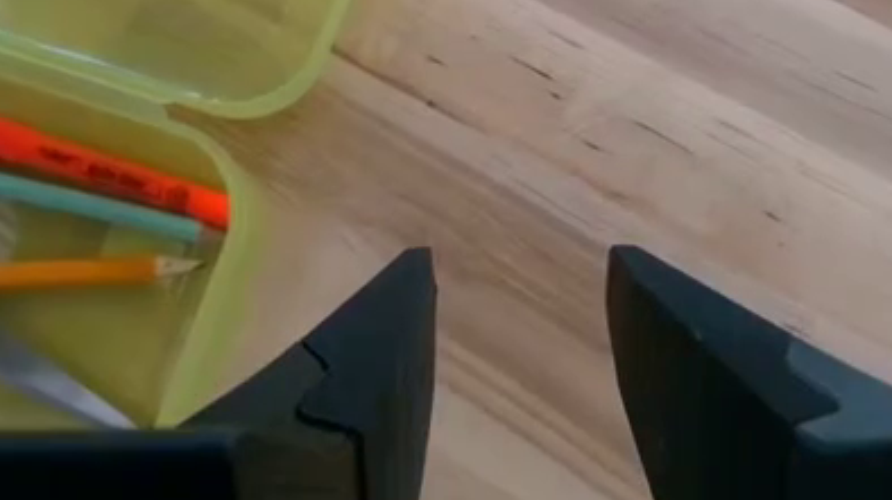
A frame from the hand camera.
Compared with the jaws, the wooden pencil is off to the left.
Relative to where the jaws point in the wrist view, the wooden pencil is 6.0 cm down.
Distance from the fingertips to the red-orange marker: 19.1 cm.
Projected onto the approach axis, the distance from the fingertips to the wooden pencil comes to 10.0 cm.
